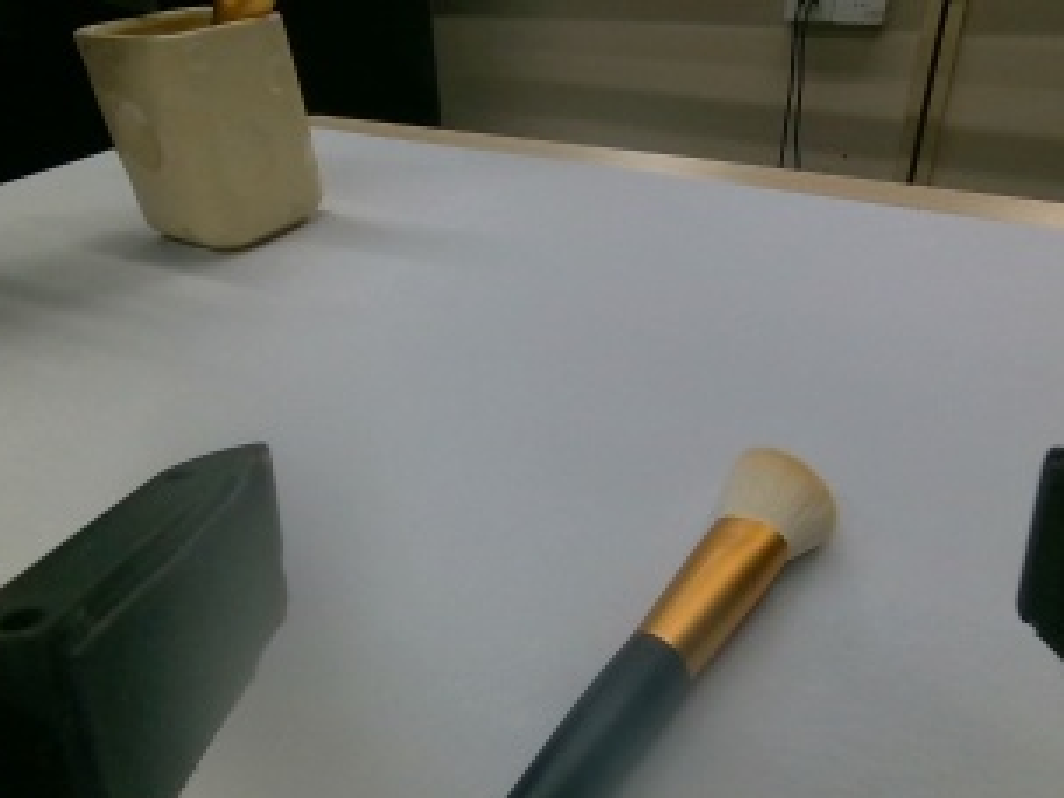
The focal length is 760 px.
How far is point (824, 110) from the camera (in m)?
1.42
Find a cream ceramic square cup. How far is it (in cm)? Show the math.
Pixel: (190, 78)
Edges: (118, 148), (301, 103)
Size in pixels = sqrt((301 - 118)**2 + (148 - 103)**2) = 188 px
Physical size ~ 9.5 cm
Depth = focal length * physical size / size in pixels = 760 * 9.5 / 188 = 38.4 cm
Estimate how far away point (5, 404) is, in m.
0.30
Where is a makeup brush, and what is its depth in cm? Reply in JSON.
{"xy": [775, 516], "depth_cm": 20.1}
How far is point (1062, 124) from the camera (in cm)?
128.9
